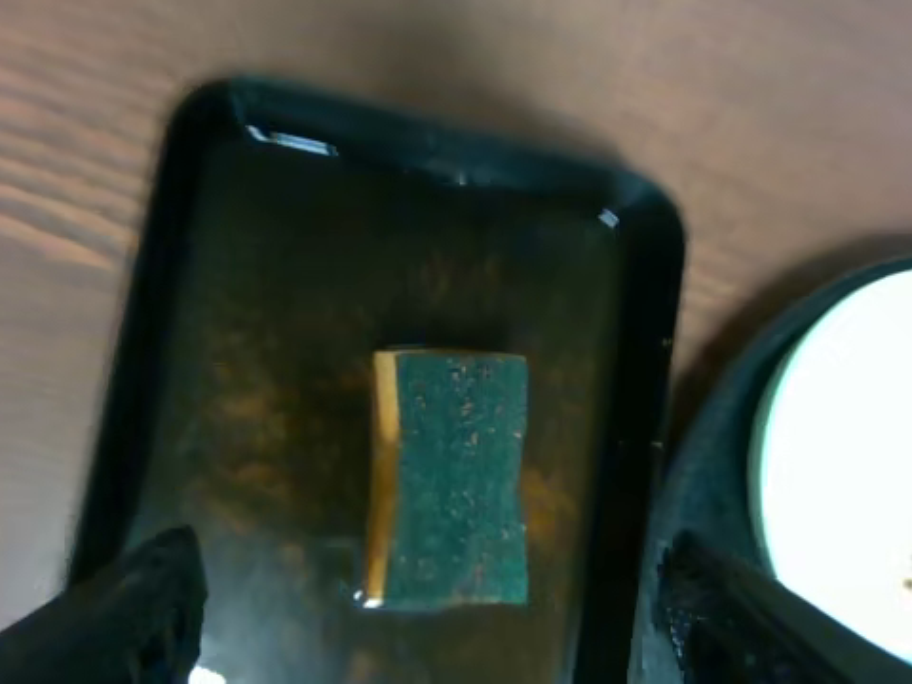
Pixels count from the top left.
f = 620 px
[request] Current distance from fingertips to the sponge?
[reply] Approximately 12.0 centimeters.
